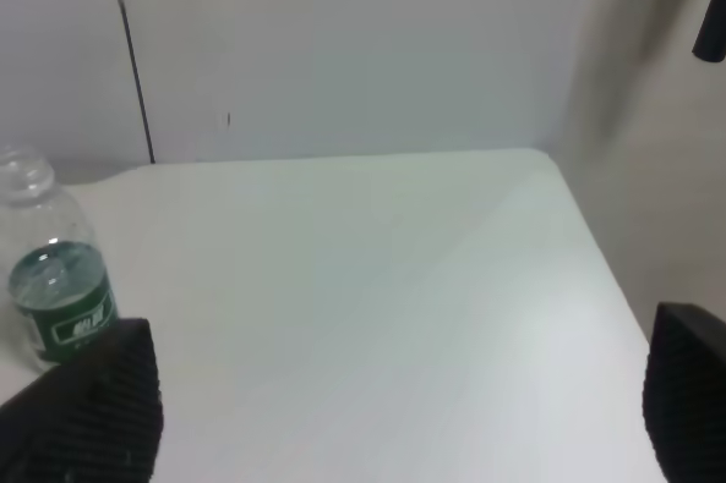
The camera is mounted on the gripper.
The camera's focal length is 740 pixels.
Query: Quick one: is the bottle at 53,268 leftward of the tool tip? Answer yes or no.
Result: Yes.
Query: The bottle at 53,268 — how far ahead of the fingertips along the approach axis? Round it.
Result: I'd say 11 in.
